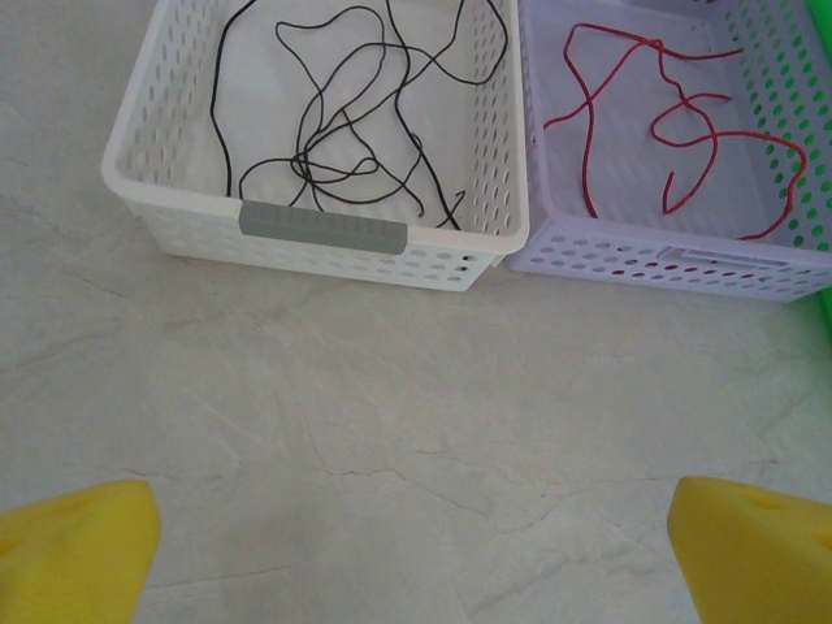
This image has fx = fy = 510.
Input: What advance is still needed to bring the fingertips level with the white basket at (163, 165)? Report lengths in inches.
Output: 9.2
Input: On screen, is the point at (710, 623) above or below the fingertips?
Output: below
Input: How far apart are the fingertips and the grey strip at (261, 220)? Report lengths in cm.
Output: 17.9
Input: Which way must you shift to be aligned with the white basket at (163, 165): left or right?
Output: left
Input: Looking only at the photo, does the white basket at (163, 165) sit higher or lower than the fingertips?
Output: higher
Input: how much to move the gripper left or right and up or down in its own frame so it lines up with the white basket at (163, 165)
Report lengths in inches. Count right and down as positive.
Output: [-5.6, -0.8]
